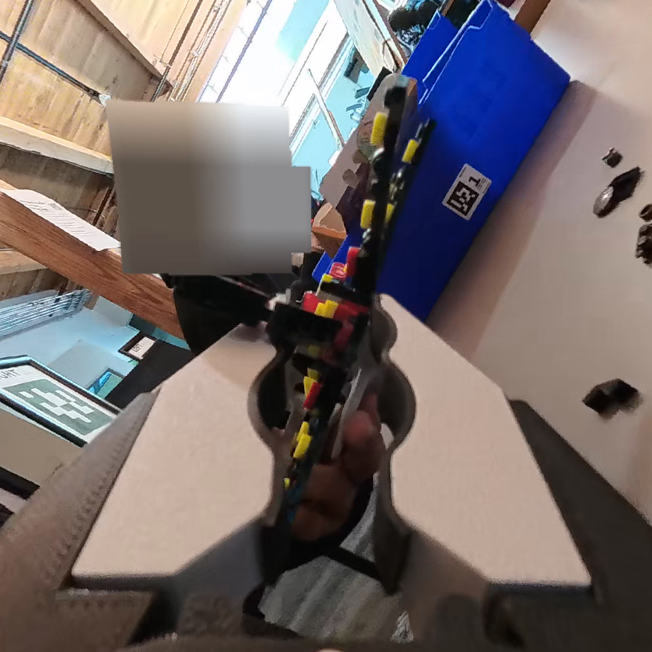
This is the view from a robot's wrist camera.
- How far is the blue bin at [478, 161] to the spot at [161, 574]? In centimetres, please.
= 44.2
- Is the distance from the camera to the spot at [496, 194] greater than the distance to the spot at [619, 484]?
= Yep.
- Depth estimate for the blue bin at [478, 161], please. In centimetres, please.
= 43.7
